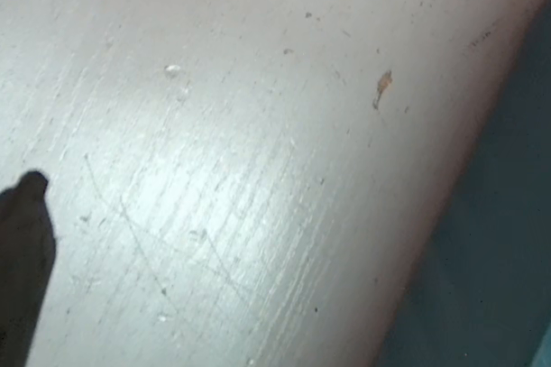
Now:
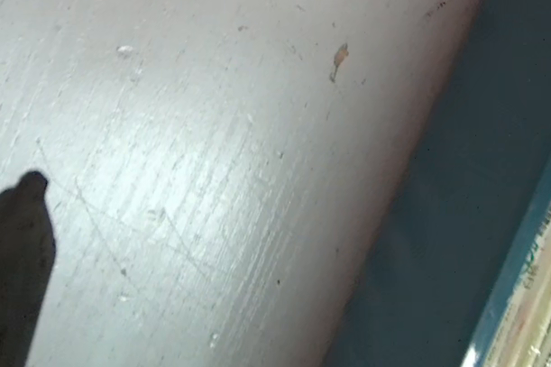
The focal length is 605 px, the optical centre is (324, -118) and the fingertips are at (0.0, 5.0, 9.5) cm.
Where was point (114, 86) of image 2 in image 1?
[161, 105]
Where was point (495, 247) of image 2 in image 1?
[547, 291]
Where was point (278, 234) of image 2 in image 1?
[317, 261]
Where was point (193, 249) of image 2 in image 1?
[232, 272]
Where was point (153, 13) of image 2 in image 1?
[201, 34]
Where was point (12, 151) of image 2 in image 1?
[60, 165]
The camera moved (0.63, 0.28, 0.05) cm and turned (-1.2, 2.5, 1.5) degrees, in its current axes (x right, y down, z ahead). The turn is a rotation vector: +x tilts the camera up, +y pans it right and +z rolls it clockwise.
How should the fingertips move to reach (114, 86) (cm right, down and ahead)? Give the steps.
Same point in image 1: (161, 105)
Lens distortion: small
Corrected for the turn = (161, 105) rotated by (1.2, -2.5, -1.5) degrees = (139, 98)
Parallax in x = 139 - 114 = 25 px
Pixels from centre = 139 - 324 = -185 px
Depth = (focal length * move right - pixels from centre * move ahead) / parallax = (605 * 0.63 - (-185) * 0.05) / 25 = (381.15 - (-9.25)) / 25 = 390.4 / 25 = 15.6 cm
Right of the camera: about -5.4 cm
Down from the camera: about 4.9 cm
Offset = (right, down, depth) - fingertips = (-5.4, 4.9, 15.6) - (0.0, 5.0, 9.5) = (-5.4, -0.1, 6.1) cm
If I closed now, would that point be between the fingertips? no
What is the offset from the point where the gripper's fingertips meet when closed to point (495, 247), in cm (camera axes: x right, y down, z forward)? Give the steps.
Same point in image 1: (547, 291)
Lens distortion: small
Corrected for the turn = (547, 291) rotated by (1.2, -2.5, -1.5) degrees = (525, 261)
Parallax in x = 525 - 495 = 30 px
Pixels from centre = 525 - 324 = 201 px
Depth = (focal length * move right - pixels from centre * move ahead) / parallax = (605 * 0.63 - 201 * 0.05) / 30 = (381.15 - 10.05) / 30 = 371.1 / 30 = 12.4 cm
Right of the camera: about 3.5 cm
Down from the camera: about 7.0 cm
Offset = (right, down, depth) - fingertips = (3.5, 7.0, 12.4) - (0.0, 5.0, 9.5) = (3.5, 2.0, 2.9) cm
If I closed now, would that point be between the fingertips? no
